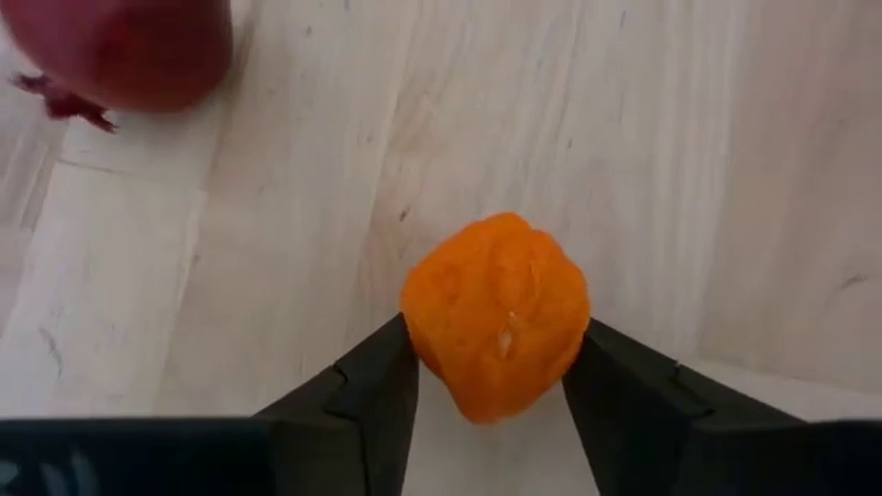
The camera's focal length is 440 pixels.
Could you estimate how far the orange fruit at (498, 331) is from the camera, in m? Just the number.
0.083
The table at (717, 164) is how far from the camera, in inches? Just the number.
4.9
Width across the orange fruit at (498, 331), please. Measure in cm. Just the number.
3.6
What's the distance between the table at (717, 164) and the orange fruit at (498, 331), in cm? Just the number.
8.8
